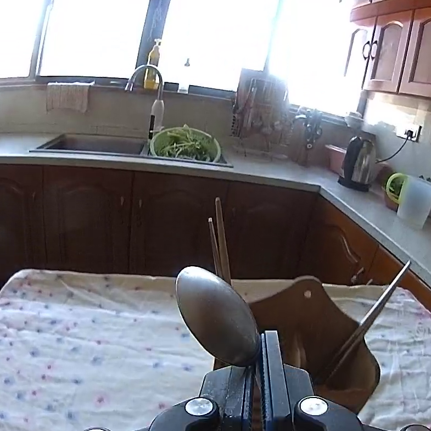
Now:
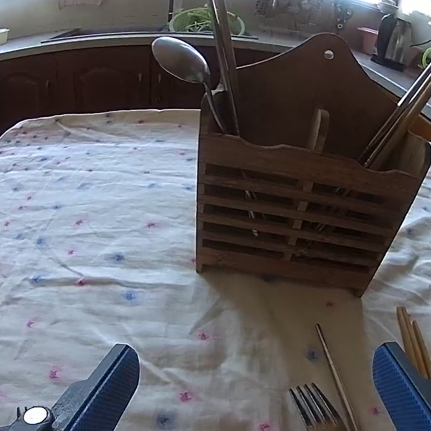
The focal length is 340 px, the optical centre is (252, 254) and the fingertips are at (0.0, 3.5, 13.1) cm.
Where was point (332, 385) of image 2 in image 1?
out of view
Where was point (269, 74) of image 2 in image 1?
[260, 311]
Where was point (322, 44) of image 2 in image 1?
[302, 287]
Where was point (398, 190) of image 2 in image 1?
[354, 401]
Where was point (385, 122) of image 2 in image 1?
[347, 340]
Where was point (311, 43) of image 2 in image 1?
[294, 284]
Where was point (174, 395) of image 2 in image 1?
out of view
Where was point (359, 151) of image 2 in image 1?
[327, 359]
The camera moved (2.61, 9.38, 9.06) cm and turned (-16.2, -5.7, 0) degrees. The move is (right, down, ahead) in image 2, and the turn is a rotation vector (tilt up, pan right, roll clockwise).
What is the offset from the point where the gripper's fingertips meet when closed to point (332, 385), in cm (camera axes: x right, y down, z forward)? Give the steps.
In image 1: out of view, so can't triangulate
Estimated depth: about 21.1 cm
Right of the camera: about 5.3 cm
Down from the camera: about 8.7 cm
Offset = (right, down, depth) - fingertips = (5.3, 8.7, 21.1) - (0.0, 3.5, 13.1) = (5.3, 5.2, 8.0) cm
Between the fingers? no
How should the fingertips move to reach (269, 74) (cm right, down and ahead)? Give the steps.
In image 1: (260, 311)
Lens distortion: too large to triangulate
Estimated depth: about 22.0 cm
Right of the camera: about 1.2 cm
Down from the camera: about -13.0 cm
Offset = (right, down, depth) - fingertips = (1.2, -13.0, 22.0) - (0.0, 3.5, 13.1) = (1.2, -16.5, 8.9) cm
Between the fingers? no
